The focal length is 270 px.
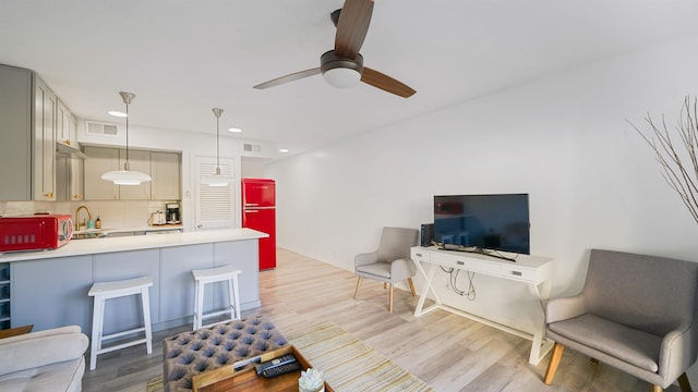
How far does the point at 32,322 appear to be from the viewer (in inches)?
91.6

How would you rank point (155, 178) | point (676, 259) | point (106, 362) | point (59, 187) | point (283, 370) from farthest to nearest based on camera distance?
point (155, 178)
point (59, 187)
point (106, 362)
point (676, 259)
point (283, 370)

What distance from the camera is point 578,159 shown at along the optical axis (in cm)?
244

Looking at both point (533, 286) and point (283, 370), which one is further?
point (533, 286)

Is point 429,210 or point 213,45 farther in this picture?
point 429,210

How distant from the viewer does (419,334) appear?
2.75 meters

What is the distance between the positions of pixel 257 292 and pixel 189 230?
2.02m

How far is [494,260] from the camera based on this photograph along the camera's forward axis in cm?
256

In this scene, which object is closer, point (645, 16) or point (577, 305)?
point (645, 16)

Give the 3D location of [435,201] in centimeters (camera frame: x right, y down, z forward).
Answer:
(104, 7, 322)

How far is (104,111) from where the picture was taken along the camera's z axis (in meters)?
3.49

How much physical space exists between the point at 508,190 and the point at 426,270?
4.89ft

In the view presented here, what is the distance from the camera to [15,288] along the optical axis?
7.40 ft

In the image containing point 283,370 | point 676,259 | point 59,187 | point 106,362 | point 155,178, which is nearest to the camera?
point 283,370

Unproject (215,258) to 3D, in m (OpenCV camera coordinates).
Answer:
(-1.60, 0.75, 3.22)

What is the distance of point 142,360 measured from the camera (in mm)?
2338

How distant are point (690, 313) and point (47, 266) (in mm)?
4963

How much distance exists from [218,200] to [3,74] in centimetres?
285

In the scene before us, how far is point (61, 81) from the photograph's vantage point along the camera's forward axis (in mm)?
2590

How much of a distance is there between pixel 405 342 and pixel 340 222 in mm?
2899

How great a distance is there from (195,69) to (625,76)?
143 inches

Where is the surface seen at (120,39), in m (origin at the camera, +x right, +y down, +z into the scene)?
(-1.63, -1.12, 1.92)

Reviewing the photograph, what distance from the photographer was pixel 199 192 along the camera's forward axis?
4.65 metres
